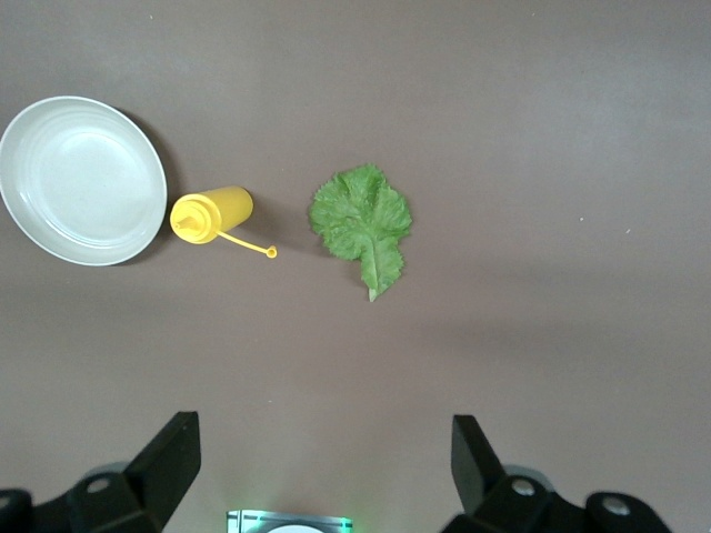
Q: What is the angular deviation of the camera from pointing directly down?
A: around 15 degrees
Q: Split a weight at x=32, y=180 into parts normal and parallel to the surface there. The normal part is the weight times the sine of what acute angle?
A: around 68 degrees
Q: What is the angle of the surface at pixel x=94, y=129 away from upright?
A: around 76 degrees
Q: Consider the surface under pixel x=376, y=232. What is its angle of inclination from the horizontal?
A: around 4 degrees
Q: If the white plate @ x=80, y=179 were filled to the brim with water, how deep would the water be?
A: around 2 centimeters
